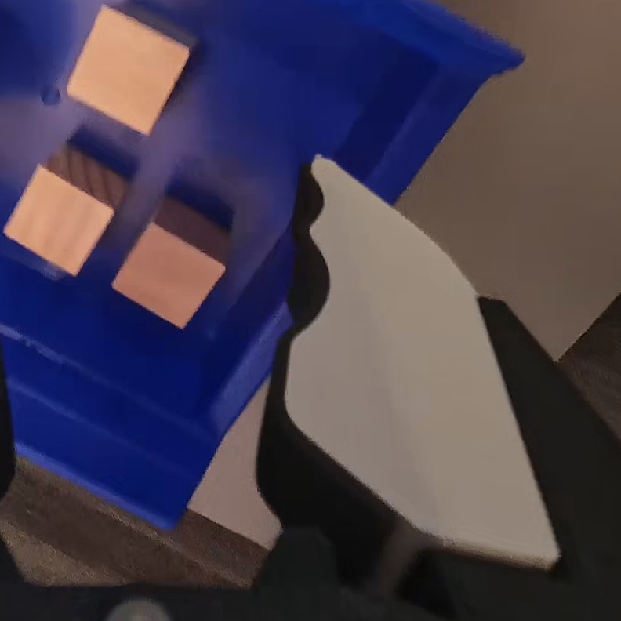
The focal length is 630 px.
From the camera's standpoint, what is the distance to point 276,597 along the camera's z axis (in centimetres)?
5.8

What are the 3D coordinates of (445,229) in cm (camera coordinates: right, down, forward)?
(6.0, -4.1, 32.0)

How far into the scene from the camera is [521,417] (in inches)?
3.30

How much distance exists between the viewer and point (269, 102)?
281 millimetres

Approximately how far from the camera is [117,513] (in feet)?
4.769

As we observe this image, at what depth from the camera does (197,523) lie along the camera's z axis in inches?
58.02

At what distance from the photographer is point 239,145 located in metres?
0.290

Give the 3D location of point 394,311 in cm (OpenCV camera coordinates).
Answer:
(1.1, -0.1, 9.4)

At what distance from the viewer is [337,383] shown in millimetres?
82

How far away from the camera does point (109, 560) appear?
1.522 meters

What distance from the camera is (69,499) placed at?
1.430 m
